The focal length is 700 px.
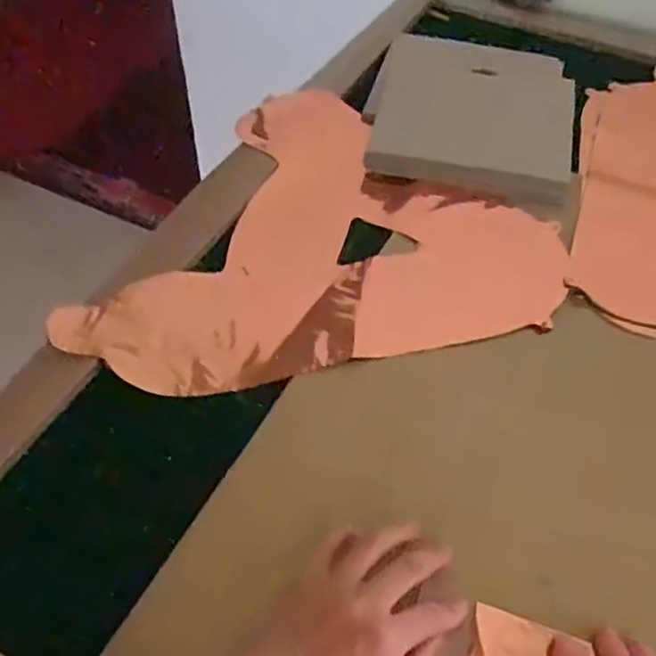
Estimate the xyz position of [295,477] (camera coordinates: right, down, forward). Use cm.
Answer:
(-2.2, 10.3, 48.2)

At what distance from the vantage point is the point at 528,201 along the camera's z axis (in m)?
0.66

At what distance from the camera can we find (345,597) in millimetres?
394

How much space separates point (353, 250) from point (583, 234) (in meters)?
0.21

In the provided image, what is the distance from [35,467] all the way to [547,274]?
1.426ft

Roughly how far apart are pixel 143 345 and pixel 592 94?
57.2 centimetres

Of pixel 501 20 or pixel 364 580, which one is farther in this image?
pixel 501 20

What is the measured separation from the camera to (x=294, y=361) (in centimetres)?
54.3

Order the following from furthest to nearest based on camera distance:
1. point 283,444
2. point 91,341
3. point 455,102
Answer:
point 455,102 > point 91,341 > point 283,444

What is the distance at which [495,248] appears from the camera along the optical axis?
2.031ft

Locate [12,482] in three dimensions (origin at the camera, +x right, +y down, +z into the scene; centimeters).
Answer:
(-21.9, 10.7, 48.6)

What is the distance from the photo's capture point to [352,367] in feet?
1.77

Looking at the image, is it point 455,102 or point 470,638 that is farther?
point 455,102

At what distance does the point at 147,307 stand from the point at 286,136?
0.26 meters

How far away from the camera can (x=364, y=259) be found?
617mm

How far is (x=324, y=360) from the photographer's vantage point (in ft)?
1.78

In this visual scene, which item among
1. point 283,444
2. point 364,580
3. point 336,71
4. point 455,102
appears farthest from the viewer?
point 336,71

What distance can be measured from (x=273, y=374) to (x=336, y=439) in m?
0.07

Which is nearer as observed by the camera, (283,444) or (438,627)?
(438,627)

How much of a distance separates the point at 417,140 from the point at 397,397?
29.1cm

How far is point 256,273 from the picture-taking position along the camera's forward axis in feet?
1.97

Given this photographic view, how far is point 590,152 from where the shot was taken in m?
0.73

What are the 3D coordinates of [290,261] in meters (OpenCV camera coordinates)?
(-0.033, -0.058, 0.612)
